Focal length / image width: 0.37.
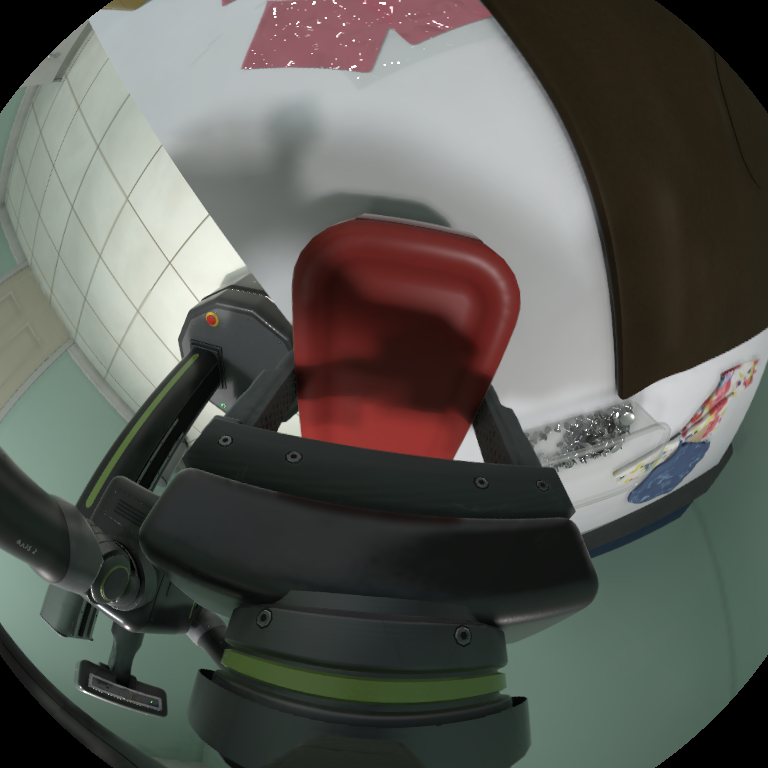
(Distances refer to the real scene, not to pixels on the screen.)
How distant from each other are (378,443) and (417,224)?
0.12m

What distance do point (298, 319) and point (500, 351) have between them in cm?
9.1

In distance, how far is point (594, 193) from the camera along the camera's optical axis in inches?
4.35

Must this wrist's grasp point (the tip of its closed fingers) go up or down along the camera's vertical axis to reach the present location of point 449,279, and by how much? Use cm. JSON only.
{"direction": "up", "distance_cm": 3.8}

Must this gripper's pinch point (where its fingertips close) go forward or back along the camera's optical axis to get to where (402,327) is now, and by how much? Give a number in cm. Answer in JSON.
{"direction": "back", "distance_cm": 4.3}

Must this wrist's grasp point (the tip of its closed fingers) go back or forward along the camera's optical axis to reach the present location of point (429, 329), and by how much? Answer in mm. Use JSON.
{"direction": "back", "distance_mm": 43}

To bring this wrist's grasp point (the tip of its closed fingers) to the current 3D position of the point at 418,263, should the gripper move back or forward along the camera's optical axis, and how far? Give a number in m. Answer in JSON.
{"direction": "back", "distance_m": 0.064}

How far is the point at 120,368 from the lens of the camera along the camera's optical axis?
1266 mm

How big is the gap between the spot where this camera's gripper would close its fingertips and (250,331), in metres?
0.71

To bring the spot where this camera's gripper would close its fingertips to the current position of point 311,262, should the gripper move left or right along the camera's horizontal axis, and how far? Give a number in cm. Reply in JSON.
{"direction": "left", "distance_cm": 3.2}

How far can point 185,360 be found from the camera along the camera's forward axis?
28.02 inches

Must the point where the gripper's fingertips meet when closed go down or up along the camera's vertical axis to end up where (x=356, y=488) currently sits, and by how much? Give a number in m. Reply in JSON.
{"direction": "down", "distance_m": 0.028}

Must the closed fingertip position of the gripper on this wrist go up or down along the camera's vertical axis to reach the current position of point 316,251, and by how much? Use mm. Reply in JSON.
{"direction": "up", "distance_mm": 48}

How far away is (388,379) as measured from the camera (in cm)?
14.0

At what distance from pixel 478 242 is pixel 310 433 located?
0.447 feet

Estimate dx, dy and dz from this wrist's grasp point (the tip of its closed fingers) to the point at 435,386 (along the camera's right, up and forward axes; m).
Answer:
(0.023, -0.004, -0.024)

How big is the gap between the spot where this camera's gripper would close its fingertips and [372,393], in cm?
2.1

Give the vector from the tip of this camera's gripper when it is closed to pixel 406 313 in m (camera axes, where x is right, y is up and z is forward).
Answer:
(0.006, 0.027, -0.047)

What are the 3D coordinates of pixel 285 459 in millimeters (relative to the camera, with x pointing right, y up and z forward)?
(-25, -19, 68)

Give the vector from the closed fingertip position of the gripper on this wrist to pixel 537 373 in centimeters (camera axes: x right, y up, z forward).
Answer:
(12.2, 0.6, 4.5)
